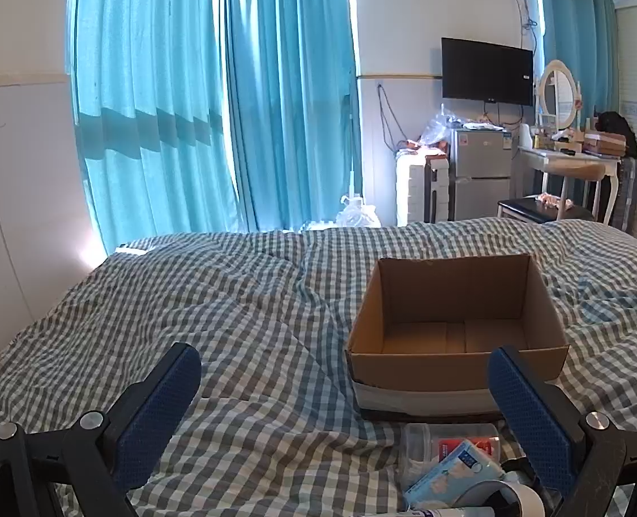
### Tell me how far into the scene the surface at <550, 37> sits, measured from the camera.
~1.80 meters.

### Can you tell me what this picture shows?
Two gripper fingers reach over a bed with a checkered cover, where an open cardboard box sits near some small items, with curtains, a TV, a fridge and a dressing table in the background.

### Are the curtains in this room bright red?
No, the curtains are turquoise blue.

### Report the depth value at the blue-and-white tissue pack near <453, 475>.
~0.23 meters.

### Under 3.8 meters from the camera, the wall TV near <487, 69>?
Yes.

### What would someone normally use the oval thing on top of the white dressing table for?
It is a mirror, used for looking at yourself while grooming or putting on makeup.

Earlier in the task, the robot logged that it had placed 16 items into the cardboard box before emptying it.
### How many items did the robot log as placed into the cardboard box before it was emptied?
16 items

